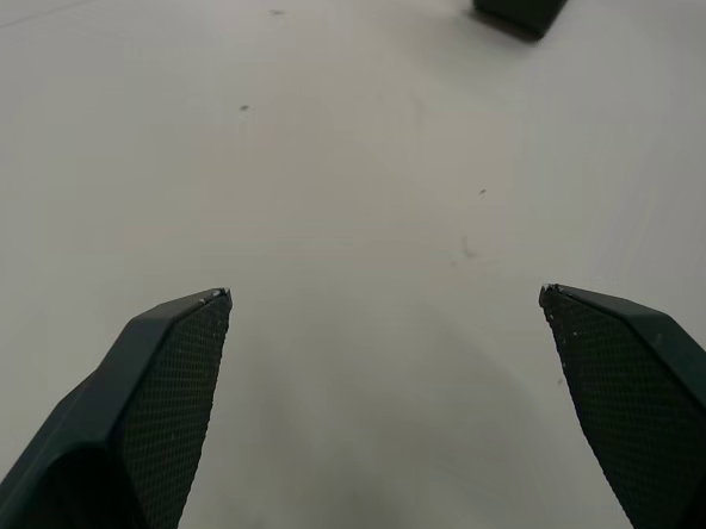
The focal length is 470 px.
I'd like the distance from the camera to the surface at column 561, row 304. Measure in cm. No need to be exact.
10 cm

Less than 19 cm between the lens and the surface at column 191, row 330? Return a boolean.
True

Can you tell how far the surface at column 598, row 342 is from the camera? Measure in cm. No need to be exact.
8 cm

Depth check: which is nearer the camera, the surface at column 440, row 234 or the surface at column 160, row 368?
The surface at column 160, row 368

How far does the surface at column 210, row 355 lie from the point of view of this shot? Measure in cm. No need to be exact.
9 cm

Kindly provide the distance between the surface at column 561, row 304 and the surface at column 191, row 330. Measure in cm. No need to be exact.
7 cm

